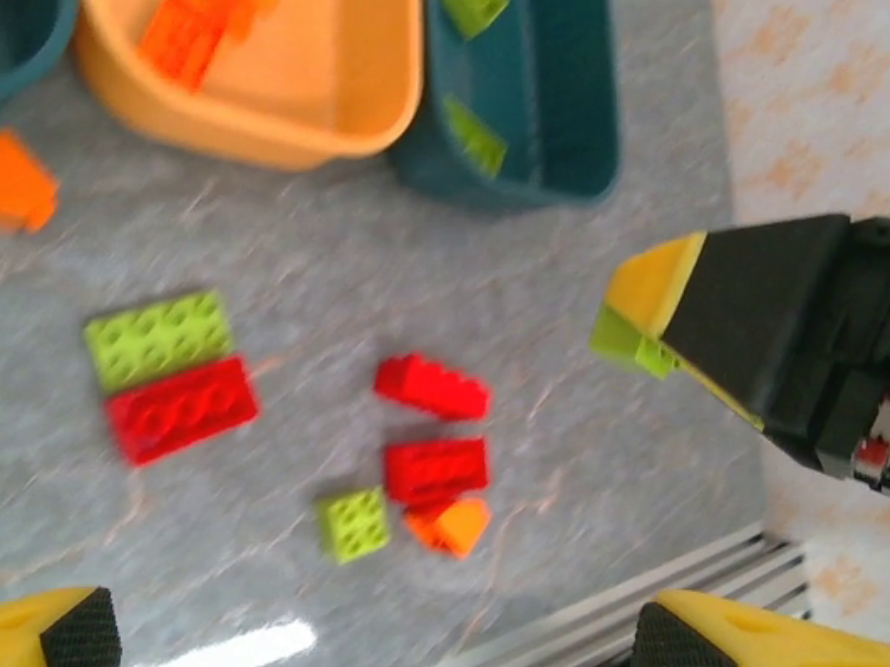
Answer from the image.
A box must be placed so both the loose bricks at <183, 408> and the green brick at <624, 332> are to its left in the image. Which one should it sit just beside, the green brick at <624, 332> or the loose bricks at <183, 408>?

The green brick

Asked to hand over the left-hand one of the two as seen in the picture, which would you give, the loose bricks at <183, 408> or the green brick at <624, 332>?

The loose bricks

